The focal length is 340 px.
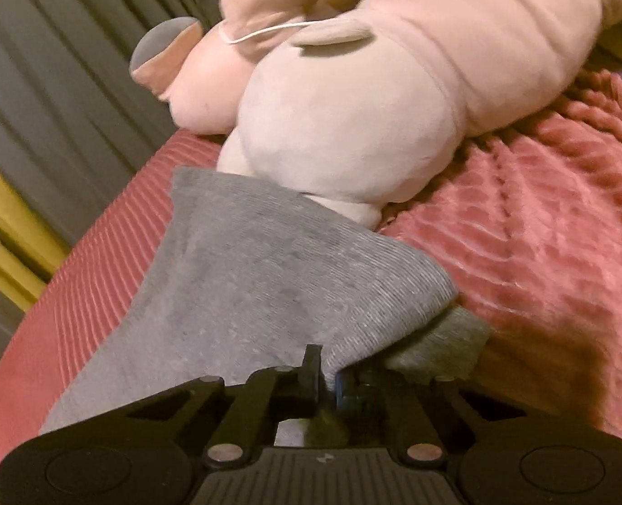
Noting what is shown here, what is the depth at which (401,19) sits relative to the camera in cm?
16.1

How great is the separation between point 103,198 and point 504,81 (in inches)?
52.42

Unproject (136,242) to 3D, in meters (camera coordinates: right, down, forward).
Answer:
(-0.197, -0.014, 0.346)

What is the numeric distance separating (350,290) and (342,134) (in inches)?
3.13

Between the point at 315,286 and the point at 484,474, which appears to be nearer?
the point at 484,474

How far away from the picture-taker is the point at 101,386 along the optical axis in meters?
0.231

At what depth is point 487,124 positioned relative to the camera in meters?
0.196

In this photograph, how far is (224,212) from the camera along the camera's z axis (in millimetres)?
210

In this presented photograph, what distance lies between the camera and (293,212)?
179 mm

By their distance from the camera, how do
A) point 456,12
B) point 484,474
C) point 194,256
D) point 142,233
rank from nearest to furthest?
point 484,474
point 456,12
point 194,256
point 142,233

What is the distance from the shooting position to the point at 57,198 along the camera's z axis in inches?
39.04

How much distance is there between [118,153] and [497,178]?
4.253ft

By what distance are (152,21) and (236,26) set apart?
44.78 inches

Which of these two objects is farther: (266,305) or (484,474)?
(266,305)

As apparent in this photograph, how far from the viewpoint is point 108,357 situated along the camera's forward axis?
24.9 centimetres

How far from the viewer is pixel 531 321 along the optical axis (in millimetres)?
131

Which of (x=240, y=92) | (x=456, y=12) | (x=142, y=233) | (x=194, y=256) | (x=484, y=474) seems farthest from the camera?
(x=142, y=233)

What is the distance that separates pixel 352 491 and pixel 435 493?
0.046ft

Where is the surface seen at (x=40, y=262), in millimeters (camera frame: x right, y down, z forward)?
(-1046, 15, 997)

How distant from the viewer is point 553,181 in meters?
0.174

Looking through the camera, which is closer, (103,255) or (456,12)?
(456,12)

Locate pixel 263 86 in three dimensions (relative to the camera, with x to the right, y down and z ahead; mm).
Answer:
(-30, -102, 188)

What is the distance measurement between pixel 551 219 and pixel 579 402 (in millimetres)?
105
